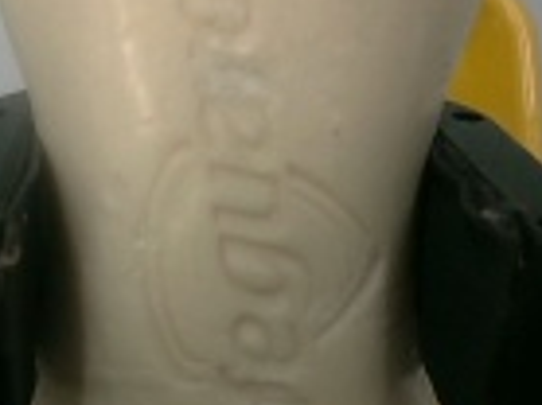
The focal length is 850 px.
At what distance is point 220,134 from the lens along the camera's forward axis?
0.070 meters

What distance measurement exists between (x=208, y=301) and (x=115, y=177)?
1.3 centimetres

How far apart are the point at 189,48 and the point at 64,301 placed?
0.026 metres

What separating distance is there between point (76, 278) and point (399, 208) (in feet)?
0.097

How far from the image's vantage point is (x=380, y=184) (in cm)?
7.6

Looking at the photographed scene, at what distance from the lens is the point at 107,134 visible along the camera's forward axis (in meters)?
0.069

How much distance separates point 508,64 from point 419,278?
5.27 inches

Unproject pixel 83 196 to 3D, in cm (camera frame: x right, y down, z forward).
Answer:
(-1.6, 0.0, 7.1)

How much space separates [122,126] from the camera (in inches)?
2.71

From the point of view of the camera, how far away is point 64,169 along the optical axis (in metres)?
0.072

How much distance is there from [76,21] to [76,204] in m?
0.016

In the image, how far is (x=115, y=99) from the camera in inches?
2.70

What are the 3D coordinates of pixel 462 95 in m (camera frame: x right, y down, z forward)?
(0.046, -0.027, 0.215)

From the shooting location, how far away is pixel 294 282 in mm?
73

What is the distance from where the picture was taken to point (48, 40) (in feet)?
0.231

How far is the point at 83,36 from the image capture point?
0.225 feet

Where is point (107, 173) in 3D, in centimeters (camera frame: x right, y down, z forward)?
(-1.4, -0.2, 7.0)

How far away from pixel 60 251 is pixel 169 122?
0.016 meters
